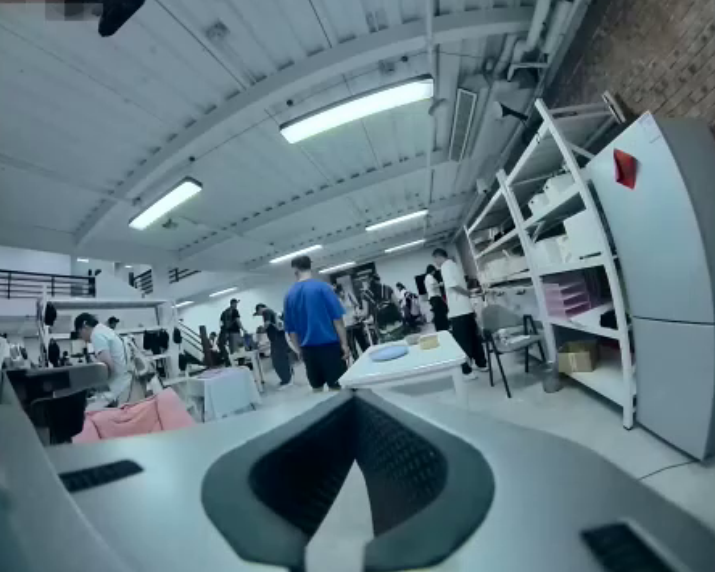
Range to the spot at 266,397?
a. 370 cm
b. 800 cm
c. 1176 cm
d. 545 cm
Answer: a
i need the depth for the spot at 451,350
a. 119 cm
b. 202 cm
Answer: a
What's the camera's distance to the spot at 195,406?
a. 157 cm
b. 284 cm
Answer: b
